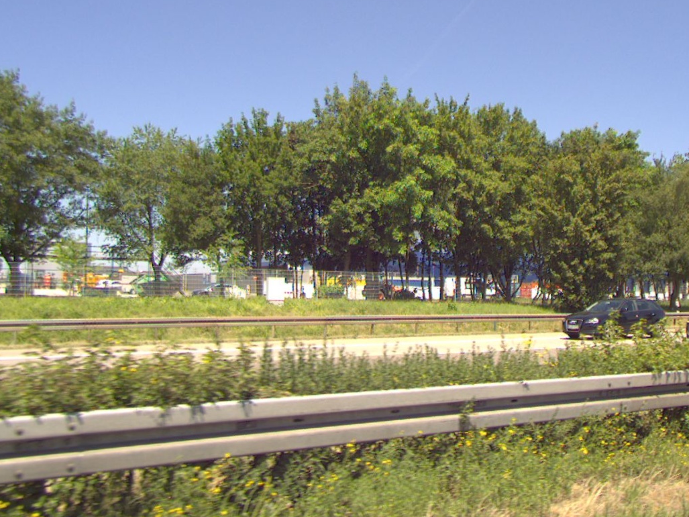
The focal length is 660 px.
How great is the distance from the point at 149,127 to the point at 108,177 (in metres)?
7.03

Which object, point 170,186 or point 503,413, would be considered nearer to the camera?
point 503,413

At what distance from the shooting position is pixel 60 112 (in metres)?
49.4

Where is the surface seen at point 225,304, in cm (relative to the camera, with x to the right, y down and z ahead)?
(-493, 185, 2781)

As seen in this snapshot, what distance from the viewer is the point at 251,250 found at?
171 feet

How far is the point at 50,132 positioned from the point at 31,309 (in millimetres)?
29517

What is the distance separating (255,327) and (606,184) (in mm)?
20555

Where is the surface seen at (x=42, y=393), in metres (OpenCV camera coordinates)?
(-1.46, 0.63, 3.28)

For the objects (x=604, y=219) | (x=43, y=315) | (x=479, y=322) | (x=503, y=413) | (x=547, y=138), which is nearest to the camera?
(x=503, y=413)

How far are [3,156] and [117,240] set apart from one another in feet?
32.0

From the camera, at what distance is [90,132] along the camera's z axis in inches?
2013

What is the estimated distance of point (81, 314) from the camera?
24.0m

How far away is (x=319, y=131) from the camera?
43940 mm

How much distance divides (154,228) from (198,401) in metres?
50.4

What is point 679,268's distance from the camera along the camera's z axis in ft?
125

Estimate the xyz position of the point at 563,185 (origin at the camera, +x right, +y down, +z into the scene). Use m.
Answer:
(11.73, -3.74, 34.68)

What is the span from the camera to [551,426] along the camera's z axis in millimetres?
4667

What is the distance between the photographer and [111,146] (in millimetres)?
52317

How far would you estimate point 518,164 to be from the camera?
43.4 m

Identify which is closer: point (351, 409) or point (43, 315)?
point (351, 409)

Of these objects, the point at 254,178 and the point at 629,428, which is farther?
the point at 254,178

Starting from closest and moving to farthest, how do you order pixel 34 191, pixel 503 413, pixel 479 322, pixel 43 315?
pixel 503 413 → pixel 43 315 → pixel 479 322 → pixel 34 191

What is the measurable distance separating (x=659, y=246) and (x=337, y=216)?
64.6 feet
